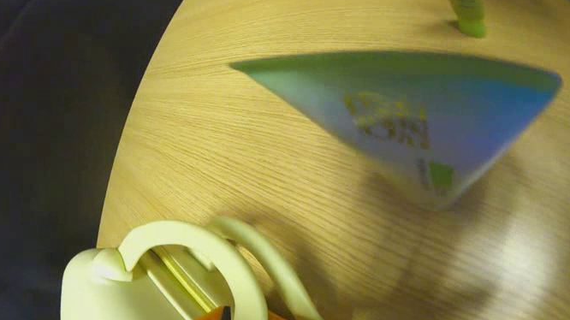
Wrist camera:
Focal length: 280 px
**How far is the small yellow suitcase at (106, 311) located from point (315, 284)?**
Close to 16.8 centimeters.

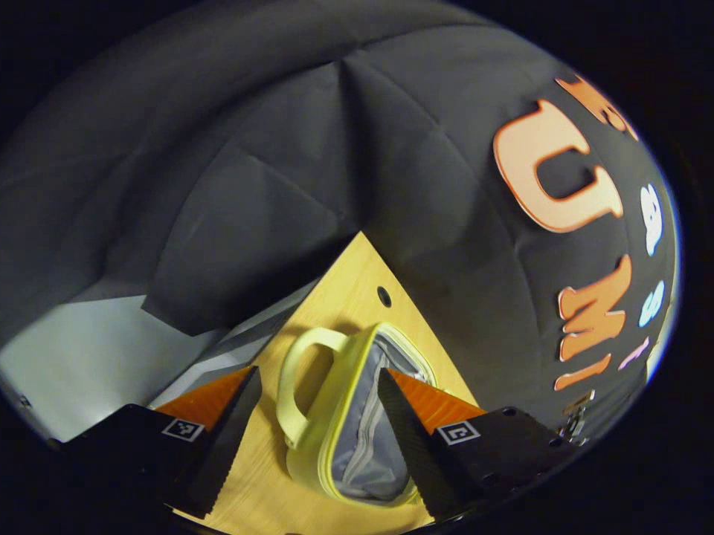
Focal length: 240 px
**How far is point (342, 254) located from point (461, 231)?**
Close to 31.3 centimeters.

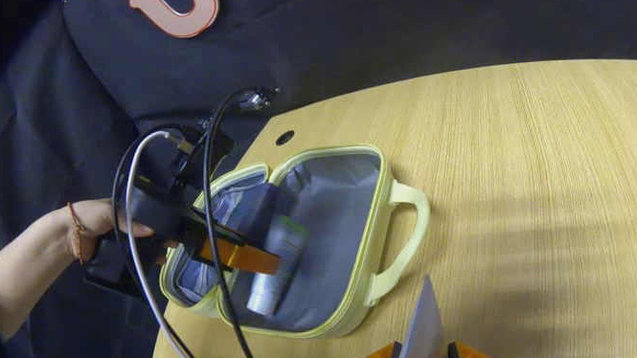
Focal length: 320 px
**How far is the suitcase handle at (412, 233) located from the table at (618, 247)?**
Close to 24.5 centimeters.

